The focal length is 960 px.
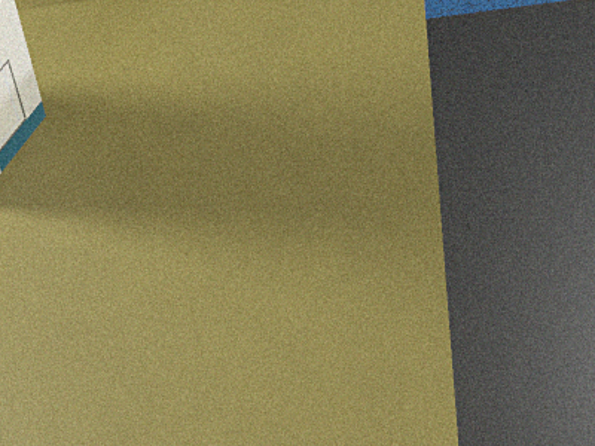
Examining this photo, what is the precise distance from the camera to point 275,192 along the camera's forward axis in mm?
357

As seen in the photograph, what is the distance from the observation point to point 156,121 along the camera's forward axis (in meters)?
0.38

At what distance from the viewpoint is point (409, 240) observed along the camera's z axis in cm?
34.5

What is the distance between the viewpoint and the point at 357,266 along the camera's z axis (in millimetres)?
338

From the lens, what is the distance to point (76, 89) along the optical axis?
0.39 metres

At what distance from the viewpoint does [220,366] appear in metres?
0.31

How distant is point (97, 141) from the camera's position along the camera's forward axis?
0.37 m

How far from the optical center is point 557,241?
83.4 cm
